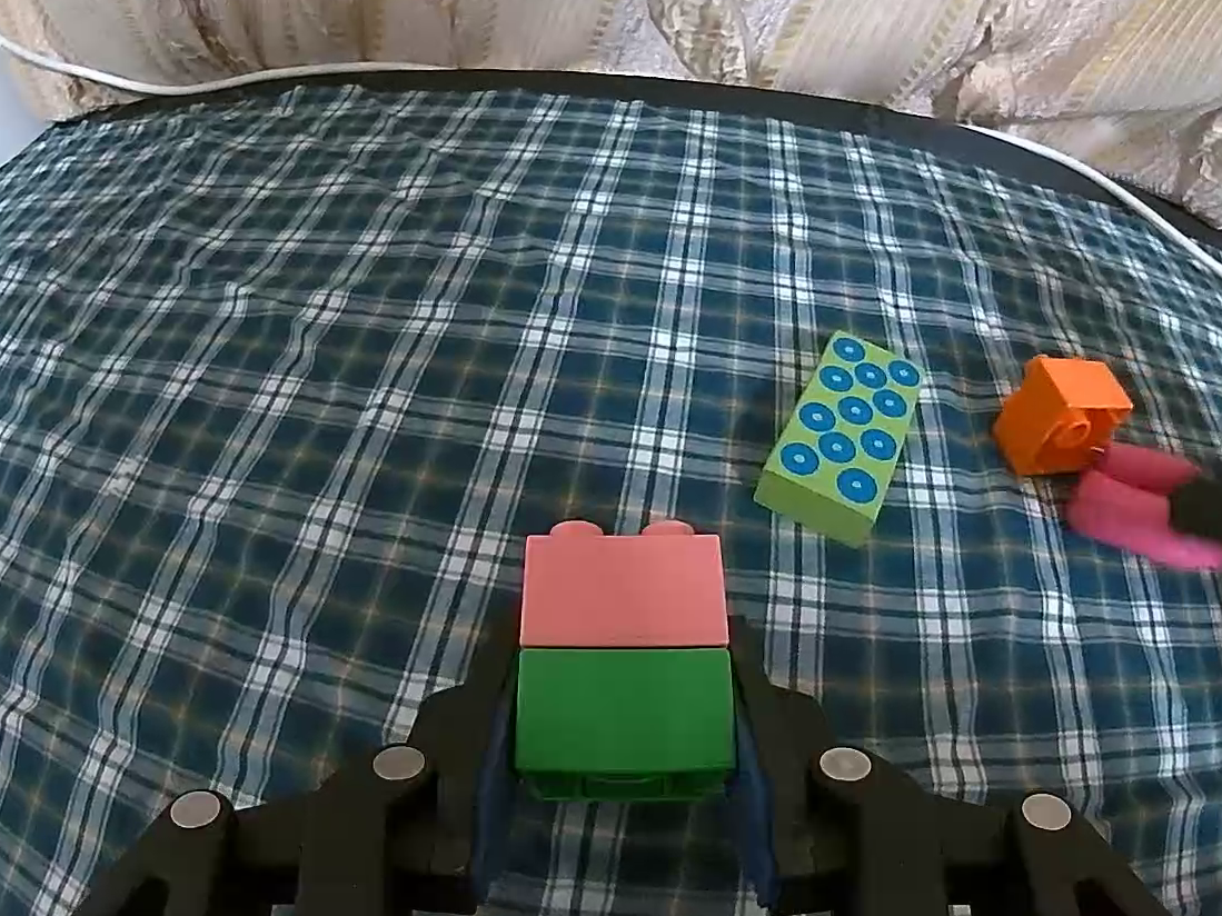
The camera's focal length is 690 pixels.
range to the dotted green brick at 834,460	16.1 centimeters
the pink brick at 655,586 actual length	3.1 centimeters
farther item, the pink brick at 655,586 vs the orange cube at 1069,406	The orange cube
